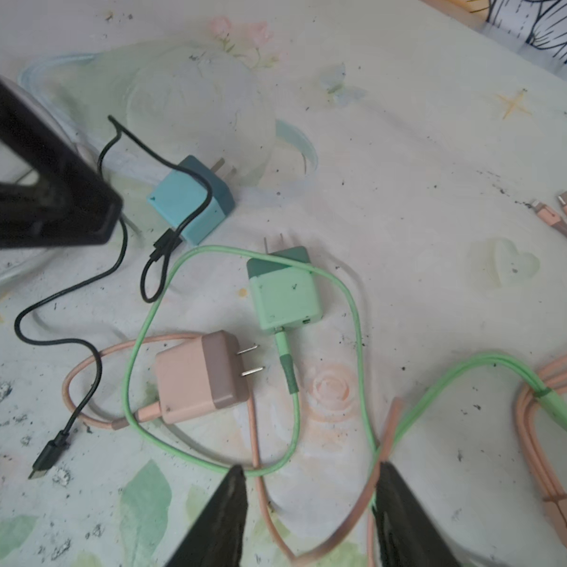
1. Which sits closer to the frame's left border: the teal cube adapter @ <176, 197> or the green charger plug @ <283, 288>?
The teal cube adapter
2. If you listed the objects in the order a Hebrew reader scans a line, which comes last, the teal cube adapter @ <176, 197> or the green charger plug @ <283, 288>?
The teal cube adapter
